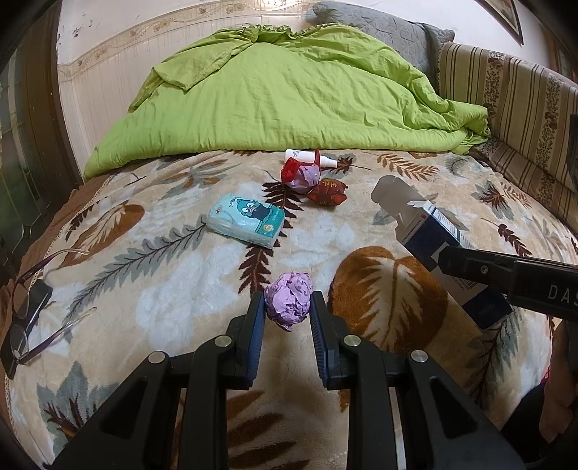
What is the distance between pixel column 300, row 421 and the bed seen at column 163, row 289, measured point to point in inches? Leave out the unit.
Answer:
6.3
Taking 4 inches as the threshold, is pixel column 187, row 367 beyond it from the camera? Reply YES or NO.
Answer:
NO
For the bed seen at column 163, row 289 and pixel column 281, row 67, whose distance to the camera is larger?
Answer:
pixel column 281, row 67
Measure the straight-line distance from pixel column 417, row 316 to pixel column 228, row 202. (in inches) Leave out the unit.
Answer:
8.5
Distance of pixel column 228, row 202 from the lens in inches? Leave out the unit.
Answer:
9.2
how far away is pixel column 355, row 256 from the camera in this shot
(in inches) Leave out the unit.
Answer:
8.5
how far away is pixel column 141, row 190 from the camera in this shot
(in inches) Leave out the unit.
Answer:
13.5
Depth comparison between pixel column 417, row 316 and pixel column 300, row 421: which is farther?
Answer:
pixel column 417, row 316
